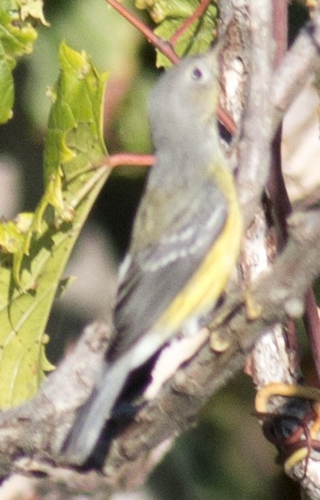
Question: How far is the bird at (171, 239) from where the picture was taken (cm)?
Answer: 38.6 cm.

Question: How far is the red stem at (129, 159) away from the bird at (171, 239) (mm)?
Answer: 30 mm.

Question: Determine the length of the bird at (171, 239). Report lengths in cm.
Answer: 11.8 cm.

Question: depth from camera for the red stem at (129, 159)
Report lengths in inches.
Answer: 14.5 in.

